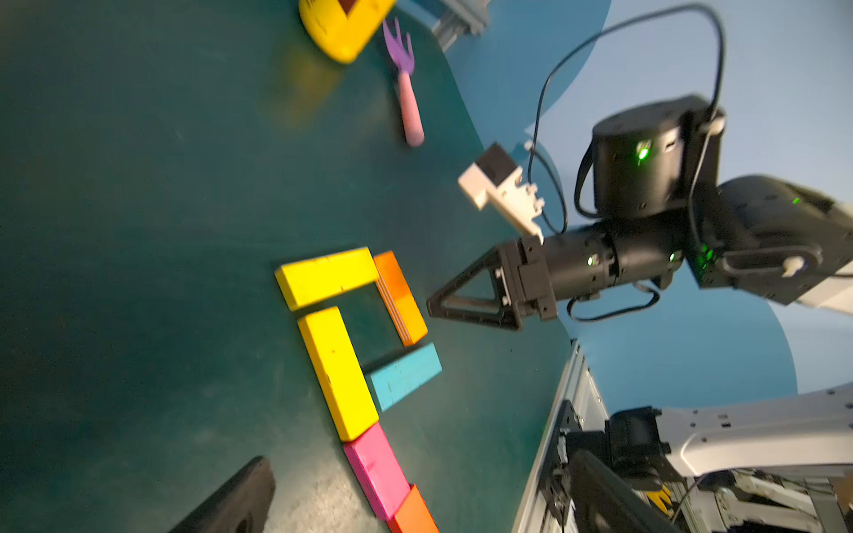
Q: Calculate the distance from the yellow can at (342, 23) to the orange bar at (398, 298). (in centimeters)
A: approx. 25.8 centimeters
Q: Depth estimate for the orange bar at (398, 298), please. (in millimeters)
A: approx. 282 millimeters
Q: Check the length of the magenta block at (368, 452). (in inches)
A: approx. 2.3 inches
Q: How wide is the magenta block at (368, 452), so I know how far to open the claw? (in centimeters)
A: approx. 3.0 centimeters
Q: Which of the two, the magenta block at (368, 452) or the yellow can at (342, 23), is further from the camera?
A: the yellow can
